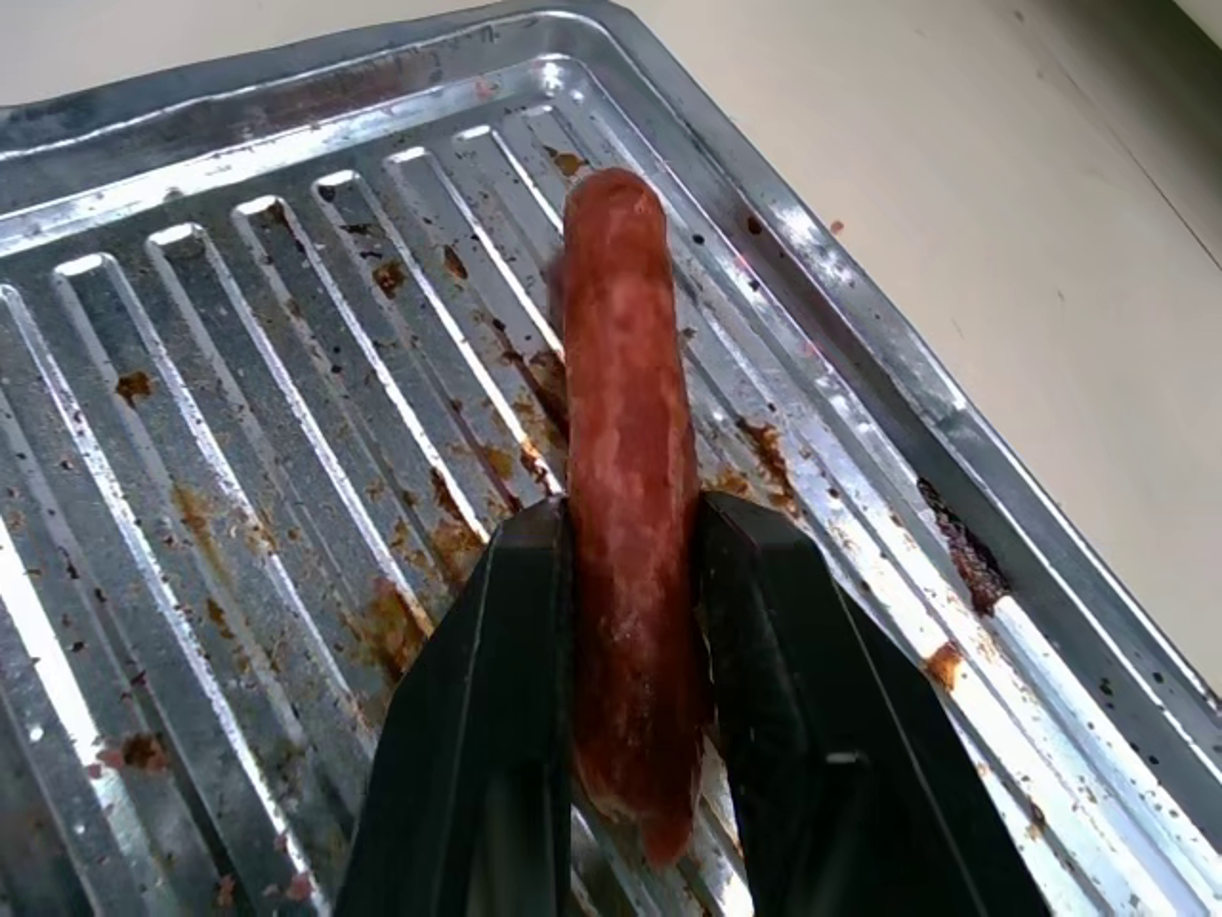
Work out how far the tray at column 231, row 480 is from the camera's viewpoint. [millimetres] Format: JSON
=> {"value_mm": 109}
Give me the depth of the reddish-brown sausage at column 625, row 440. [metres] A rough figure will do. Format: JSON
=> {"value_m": 0.10}
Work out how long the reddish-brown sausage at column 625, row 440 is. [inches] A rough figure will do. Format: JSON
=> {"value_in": 4}
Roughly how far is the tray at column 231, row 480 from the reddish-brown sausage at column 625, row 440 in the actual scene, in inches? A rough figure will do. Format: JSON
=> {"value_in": 2}
